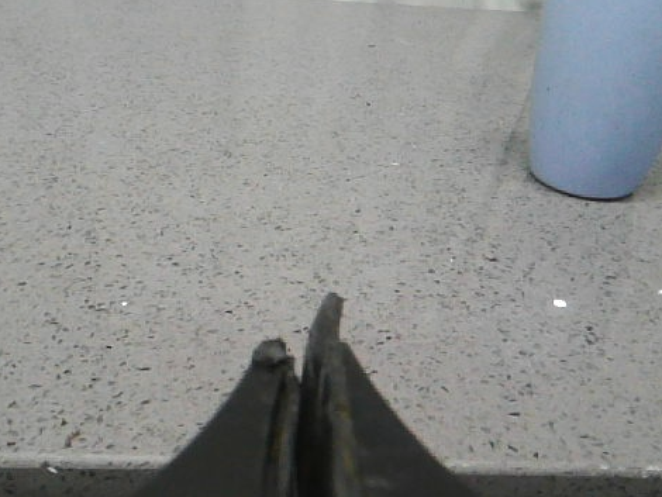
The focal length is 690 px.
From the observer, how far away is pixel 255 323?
23.8cm

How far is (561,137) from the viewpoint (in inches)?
13.24

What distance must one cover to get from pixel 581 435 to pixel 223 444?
5.96 inches

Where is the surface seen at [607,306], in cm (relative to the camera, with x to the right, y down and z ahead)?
(10.4, 2.2, 26.5)

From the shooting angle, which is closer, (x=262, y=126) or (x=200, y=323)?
(x=200, y=323)

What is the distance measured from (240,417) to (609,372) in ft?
0.573

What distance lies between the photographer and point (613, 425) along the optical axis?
0.209m

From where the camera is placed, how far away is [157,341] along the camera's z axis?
0.225 m

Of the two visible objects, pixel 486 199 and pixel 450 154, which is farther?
pixel 450 154

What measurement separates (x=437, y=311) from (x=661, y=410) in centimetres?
7.6

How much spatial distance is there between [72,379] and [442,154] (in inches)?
9.65

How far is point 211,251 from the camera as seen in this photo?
276 mm

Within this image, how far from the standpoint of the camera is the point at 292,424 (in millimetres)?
106

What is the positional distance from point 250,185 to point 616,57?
0.567 feet

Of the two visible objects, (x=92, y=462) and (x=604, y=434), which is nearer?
(x=92, y=462)

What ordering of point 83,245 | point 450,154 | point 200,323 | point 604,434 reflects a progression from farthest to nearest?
point 450,154
point 83,245
point 200,323
point 604,434

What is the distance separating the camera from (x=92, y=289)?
248 millimetres

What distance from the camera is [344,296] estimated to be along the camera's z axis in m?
0.256

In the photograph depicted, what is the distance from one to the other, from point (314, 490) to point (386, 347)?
140 millimetres

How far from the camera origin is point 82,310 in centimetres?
23.6

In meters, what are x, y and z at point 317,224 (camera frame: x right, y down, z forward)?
(-0.006, -0.011, 0.303)

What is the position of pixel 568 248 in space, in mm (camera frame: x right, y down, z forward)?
(102, 0, 302)

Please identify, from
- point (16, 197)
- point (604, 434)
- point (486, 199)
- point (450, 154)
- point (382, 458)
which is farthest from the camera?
point (450, 154)
